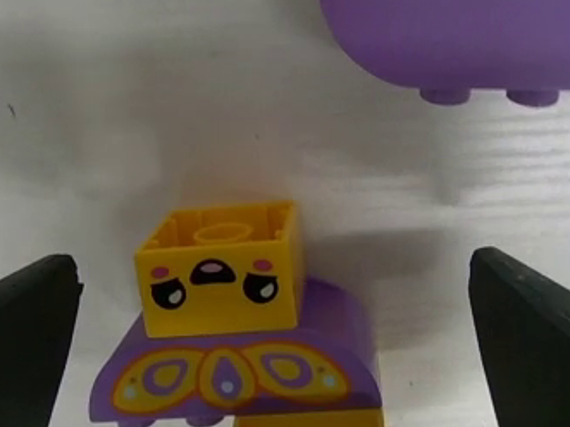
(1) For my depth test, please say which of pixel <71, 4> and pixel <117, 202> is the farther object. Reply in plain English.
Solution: I think pixel <117, 202>.
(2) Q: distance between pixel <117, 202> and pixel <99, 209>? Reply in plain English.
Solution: They're about 5 mm apart.
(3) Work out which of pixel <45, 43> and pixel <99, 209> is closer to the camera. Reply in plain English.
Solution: Pixel <45, 43>, it seems.
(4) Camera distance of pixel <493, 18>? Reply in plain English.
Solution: 106 mm.
